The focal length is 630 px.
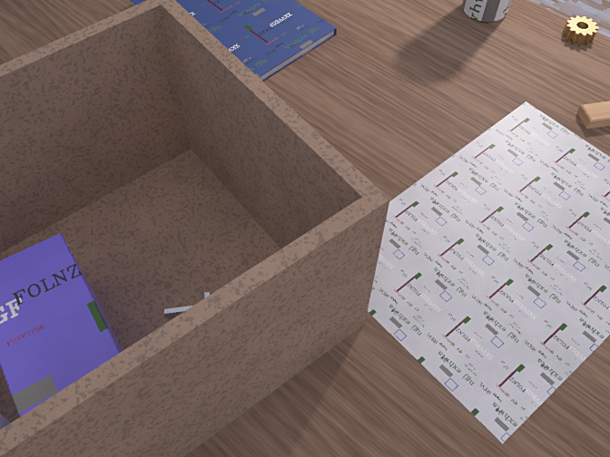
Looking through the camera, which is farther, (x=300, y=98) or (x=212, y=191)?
(x=300, y=98)

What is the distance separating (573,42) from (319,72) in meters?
0.29

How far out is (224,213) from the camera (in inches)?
22.66

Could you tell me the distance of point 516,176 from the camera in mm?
607

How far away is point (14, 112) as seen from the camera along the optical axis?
1.518ft

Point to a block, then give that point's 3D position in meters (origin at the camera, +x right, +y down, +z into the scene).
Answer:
[609, 113], at (0.305, -0.115, 0.638)

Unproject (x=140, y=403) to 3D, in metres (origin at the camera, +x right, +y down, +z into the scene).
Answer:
(-0.092, 0.098, 0.348)

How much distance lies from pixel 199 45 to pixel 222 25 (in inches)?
10.72

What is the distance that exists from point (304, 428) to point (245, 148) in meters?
0.22

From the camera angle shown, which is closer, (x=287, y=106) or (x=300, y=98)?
(x=287, y=106)

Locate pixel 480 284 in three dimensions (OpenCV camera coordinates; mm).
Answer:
(150, 48, 540)

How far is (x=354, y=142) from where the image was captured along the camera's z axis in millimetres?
630

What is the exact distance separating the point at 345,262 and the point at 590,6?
1.82 m

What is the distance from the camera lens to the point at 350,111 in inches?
25.80

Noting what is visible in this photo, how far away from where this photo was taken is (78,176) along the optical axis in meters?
0.55

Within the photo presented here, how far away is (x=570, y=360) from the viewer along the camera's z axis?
50.2cm

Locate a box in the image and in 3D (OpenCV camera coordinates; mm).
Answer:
[43, 321], at (-182, 65, 430)

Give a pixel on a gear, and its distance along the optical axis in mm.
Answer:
(580, 31), 707 mm

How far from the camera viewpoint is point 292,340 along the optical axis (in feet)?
1.43
